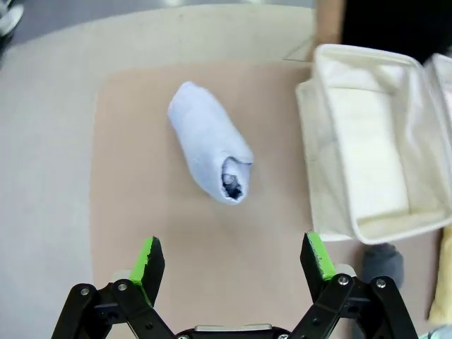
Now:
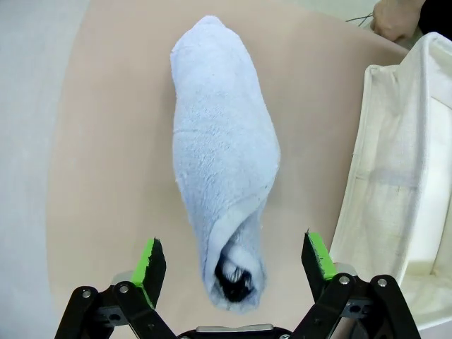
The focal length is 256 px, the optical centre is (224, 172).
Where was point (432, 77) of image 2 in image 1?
[346, 74]
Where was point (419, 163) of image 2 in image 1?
[333, 123]
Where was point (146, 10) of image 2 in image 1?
[143, 87]
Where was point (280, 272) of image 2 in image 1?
[280, 245]
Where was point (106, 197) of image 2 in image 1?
[139, 219]
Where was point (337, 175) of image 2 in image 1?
[298, 163]
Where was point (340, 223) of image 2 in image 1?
[311, 194]
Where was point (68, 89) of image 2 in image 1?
[97, 149]
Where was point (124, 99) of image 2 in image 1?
[141, 148]
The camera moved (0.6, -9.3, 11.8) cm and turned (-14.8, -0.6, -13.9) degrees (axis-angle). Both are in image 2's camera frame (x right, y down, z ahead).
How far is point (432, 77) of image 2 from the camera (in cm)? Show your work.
Same point in image 1: (346, 74)
Lens distortion: too large to triangulate
Depth ≈ 23.2 cm
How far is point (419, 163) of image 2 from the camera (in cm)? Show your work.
Same point in image 1: (333, 123)
Lens distortion: too large to triangulate
Depth ≈ 15.9 cm
